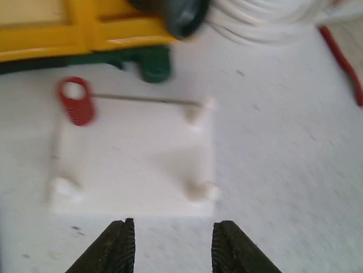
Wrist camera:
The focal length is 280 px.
Whether the large red spring @ (74,102) is to the gripper's right.

No

Check whether the white peg plate @ (134,171) lies right of the TCP.

No

to reach the yellow bin @ (26,44) the gripper should move how much each direction in its frame
Give it in inches. No need to be exact.

6 left, 1 up and 9 forward

Which direction, up or down in its own view, must the hand go to point right at the black cylinder @ (174,2)?

up

